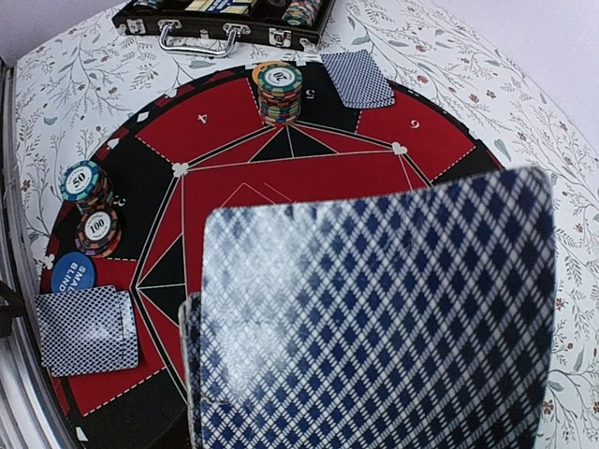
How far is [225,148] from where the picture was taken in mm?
282

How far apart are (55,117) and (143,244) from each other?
0.23 metres

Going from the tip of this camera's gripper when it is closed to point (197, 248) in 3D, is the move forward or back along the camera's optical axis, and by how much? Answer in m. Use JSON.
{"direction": "forward", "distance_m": 0.149}

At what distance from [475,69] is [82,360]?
56.9 centimetres

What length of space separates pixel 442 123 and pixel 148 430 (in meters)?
0.40

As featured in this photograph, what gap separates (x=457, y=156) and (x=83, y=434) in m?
0.43

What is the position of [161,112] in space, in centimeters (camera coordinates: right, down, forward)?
(-14.5, -11.4, 29.6)

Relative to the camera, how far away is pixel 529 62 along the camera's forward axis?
1.257ft

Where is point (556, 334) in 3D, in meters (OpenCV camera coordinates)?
(0.254, 0.111, 0.233)

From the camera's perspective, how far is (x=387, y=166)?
28.8 cm

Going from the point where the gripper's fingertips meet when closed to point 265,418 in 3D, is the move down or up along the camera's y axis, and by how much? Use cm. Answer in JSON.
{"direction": "up", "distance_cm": 1.9}

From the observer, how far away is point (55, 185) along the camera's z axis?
256 millimetres

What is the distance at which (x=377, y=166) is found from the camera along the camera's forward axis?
0.941 feet

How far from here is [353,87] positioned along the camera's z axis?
32.4cm

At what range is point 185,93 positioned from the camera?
1.016 ft

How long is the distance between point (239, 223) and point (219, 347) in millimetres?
22

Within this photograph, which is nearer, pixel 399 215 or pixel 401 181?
pixel 399 215

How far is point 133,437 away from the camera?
0.581ft

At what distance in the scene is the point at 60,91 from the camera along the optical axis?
31.0cm

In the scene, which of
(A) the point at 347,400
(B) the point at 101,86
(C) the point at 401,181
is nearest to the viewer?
(A) the point at 347,400

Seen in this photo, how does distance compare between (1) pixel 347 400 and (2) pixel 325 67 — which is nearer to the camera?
(1) pixel 347 400

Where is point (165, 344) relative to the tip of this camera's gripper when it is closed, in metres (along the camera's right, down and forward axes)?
(-0.102, 0.038, 0.116)

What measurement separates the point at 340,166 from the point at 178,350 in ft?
0.67

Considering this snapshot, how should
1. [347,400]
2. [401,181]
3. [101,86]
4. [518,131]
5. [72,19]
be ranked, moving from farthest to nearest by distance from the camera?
1. [72,19]
2. [518,131]
3. [101,86]
4. [401,181]
5. [347,400]

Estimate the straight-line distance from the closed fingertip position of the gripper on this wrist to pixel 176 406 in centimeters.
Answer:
15.7

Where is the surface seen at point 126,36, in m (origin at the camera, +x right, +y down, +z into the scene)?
(-0.252, -0.269, 0.358)

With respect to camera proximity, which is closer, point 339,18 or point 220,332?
point 220,332
